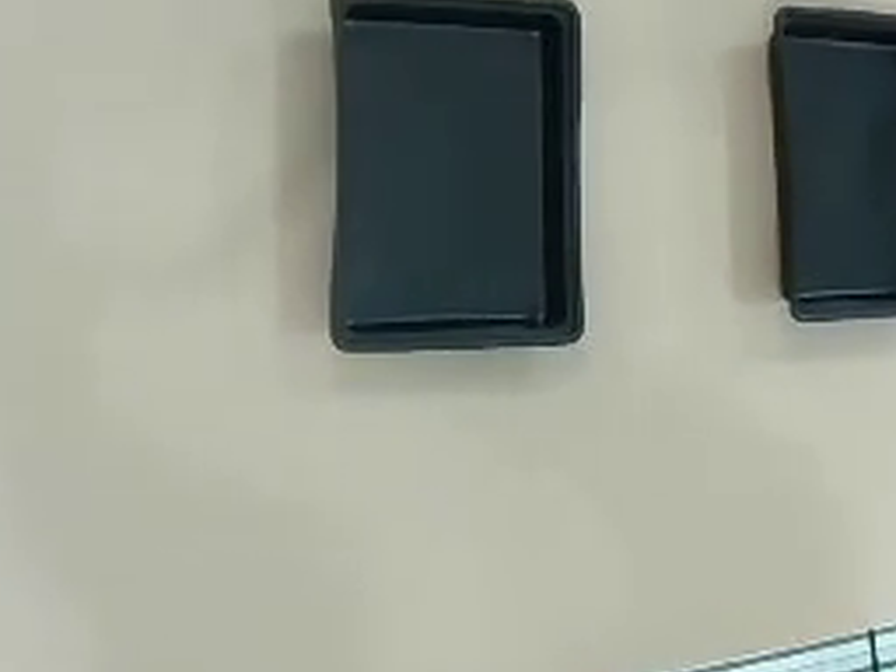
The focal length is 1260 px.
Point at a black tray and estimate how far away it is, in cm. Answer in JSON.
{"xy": [460, 82], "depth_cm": 67.4}
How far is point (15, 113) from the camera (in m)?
0.581
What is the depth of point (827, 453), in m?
0.791
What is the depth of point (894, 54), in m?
0.789
